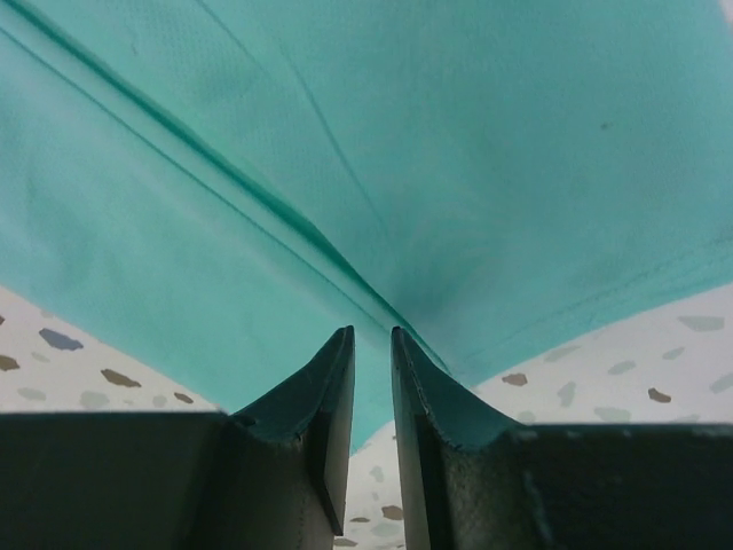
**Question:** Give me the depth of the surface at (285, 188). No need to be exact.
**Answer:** 15 cm

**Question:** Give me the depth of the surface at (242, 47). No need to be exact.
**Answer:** 12 cm

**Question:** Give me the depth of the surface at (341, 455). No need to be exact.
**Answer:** 10 cm

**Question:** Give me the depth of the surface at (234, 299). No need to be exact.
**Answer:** 18 cm

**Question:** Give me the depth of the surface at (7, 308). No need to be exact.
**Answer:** 19 cm

